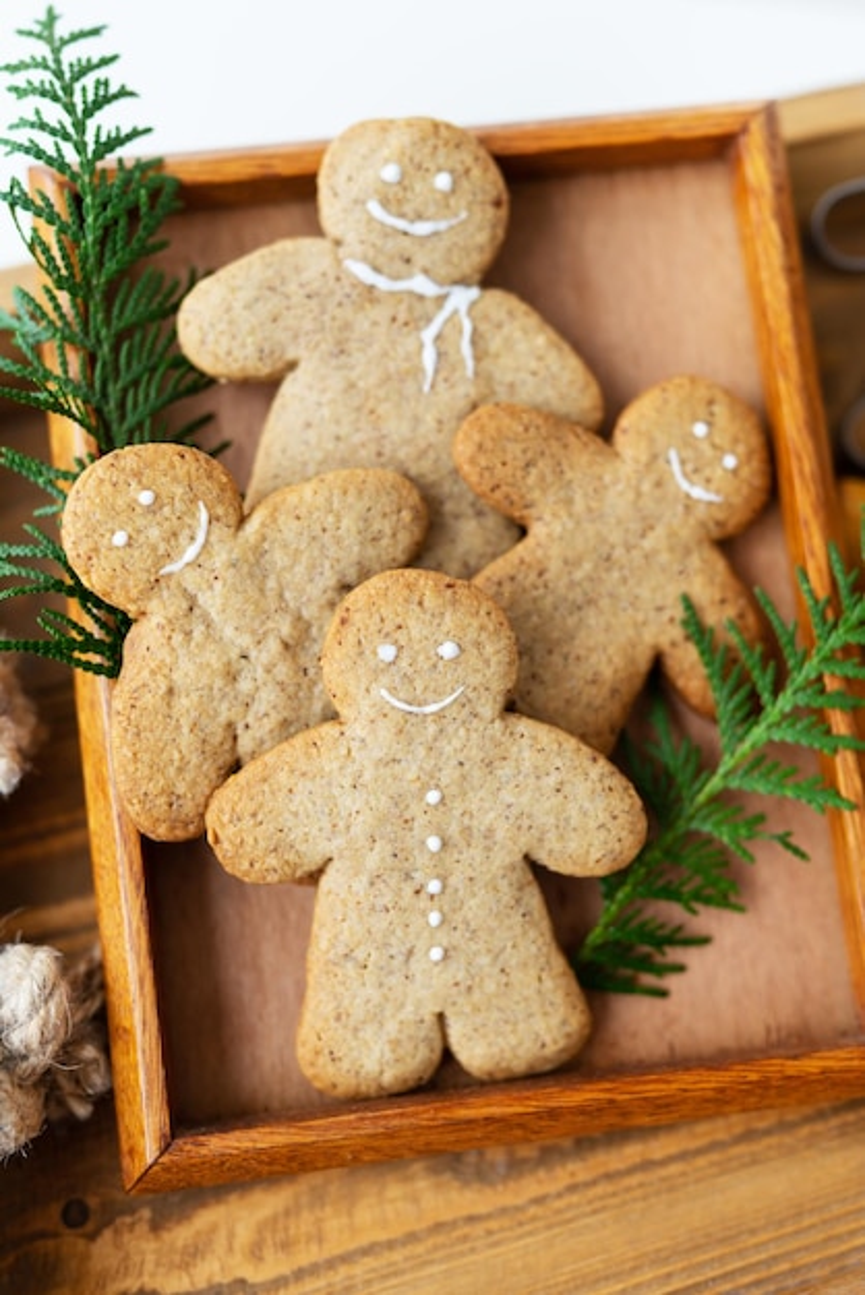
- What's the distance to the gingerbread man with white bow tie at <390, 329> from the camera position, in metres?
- 0.448 m.
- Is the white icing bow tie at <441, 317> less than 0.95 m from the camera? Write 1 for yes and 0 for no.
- 1
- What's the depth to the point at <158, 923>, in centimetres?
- 43.9 cm.
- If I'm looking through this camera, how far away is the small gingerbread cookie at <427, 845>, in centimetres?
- 41.9 cm.
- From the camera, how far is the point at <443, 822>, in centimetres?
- 42.0 cm.
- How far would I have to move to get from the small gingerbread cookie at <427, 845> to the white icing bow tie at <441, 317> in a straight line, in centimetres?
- 10.9 cm.
